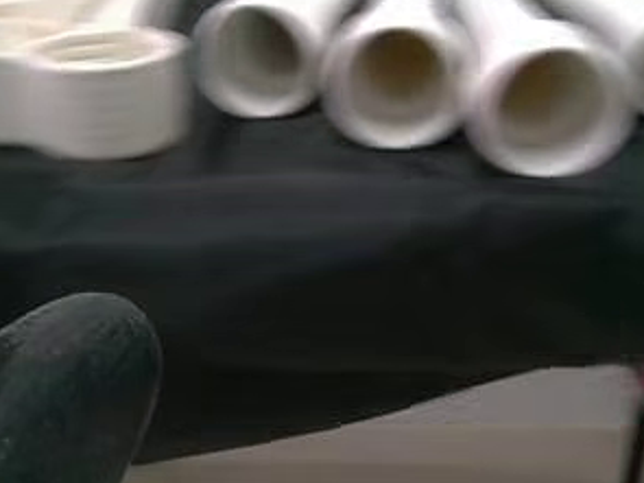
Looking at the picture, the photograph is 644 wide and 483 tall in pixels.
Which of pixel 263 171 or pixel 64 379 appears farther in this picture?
pixel 263 171

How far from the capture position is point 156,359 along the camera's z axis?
0.341 ft

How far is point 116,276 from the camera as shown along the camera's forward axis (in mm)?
261

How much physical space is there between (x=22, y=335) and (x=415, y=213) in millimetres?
200

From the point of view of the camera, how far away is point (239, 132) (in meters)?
0.334

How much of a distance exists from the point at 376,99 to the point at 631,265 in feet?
0.354

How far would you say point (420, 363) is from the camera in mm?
281

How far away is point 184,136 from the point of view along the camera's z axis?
33.0 cm

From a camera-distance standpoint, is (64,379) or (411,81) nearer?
(64,379)

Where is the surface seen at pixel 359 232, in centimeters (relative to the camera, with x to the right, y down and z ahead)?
(1.1, -0.3, 27.1)

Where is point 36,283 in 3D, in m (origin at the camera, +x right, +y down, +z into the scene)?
(-0.083, 0.012, 0.257)

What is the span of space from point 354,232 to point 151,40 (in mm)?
115

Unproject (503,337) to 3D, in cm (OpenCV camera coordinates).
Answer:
(5.7, 3.0, 27.8)

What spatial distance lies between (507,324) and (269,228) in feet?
0.263

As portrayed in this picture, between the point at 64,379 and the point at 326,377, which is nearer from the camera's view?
the point at 64,379

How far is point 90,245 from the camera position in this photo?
0.863ft

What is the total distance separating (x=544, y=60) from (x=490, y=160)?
0.039 meters

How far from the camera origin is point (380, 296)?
0.269 metres

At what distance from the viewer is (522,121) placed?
304mm

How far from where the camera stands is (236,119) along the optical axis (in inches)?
13.71

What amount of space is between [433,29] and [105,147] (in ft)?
0.397
